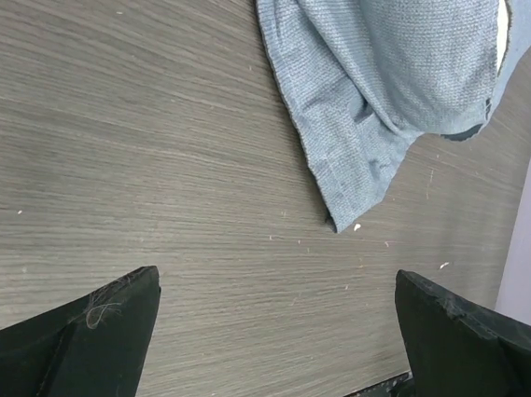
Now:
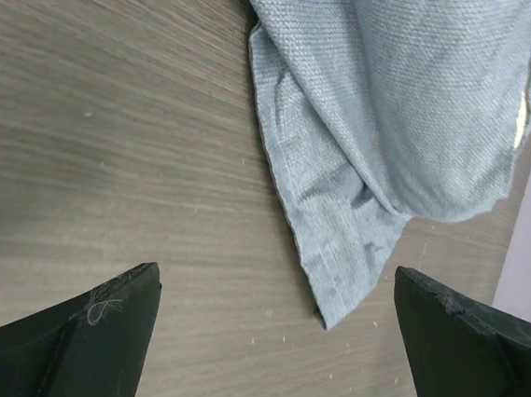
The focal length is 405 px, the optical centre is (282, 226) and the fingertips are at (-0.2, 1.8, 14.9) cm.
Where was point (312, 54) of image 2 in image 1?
out of view
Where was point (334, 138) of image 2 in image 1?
[331, 51]
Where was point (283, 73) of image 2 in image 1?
out of view
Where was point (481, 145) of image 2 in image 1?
[464, 44]
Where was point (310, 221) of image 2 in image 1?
[314, 128]
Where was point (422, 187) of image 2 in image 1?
[415, 96]
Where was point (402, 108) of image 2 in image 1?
[389, 15]
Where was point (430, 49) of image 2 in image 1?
out of view
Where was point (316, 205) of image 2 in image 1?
[319, 113]
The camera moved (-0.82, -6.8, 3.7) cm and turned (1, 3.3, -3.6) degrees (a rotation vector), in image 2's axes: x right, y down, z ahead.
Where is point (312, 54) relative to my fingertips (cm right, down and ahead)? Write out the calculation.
Same point in image 1: out of view, so can't triangulate
Estimated depth ≈ 23.7 cm
Right of the camera = (x − centre x) × depth ÷ focal length = (312 − 282) × 23.7 ÷ 405 = 1.8 cm
Down from the camera = (y − centre y) × depth ÷ focal length = (54 − 226) × 23.7 ÷ 405 = -10.1 cm
Offset = (right, down, depth) − fingertips = (1.8, -10.1, 23.7) − (-0.2, 1.8, 14.9) = (2.0, -11.9, 8.8) cm
If I closed now, would that point be between the fingertips? no
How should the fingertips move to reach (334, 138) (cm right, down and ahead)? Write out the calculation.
Same point in image 1: (331, 51)
Lens distortion: small
Without the rotation = (331, 51) rotated by (-1, -3.3, 3.6) degrees = (318, 63)
Parallax in y = 63 − 138 = -75 px
Pixels from centre = 63 − 226 = -163 px
Depth = (focal length × move down − pixels from centre × move ahead) ÷ parallax = (405 × (-6.8) − (-163) × 3.7) ÷ (-75) = (-2754 − (-603.1)) ÷ (-75) = -2150.9 ÷ (-75) = 28.7 cm
Right of the camera = (x − centre x) × depth ÷ focal length = (334 − 282) × 28.7 ÷ 405 = 3.7 cm
Down from the camera = (y − centre y) × depth ÷ focal length = (138 − 226) × 28.7 ÷ 405 = -6.2 cm
Offset = (right, down, depth) − fingertips = (3.7, -6.2, 28.7) − (-0.2, 1.8, 14.9) = (3.9, -8.0, 13.8) cm
If I closed now, would that point be between the fingertips? no
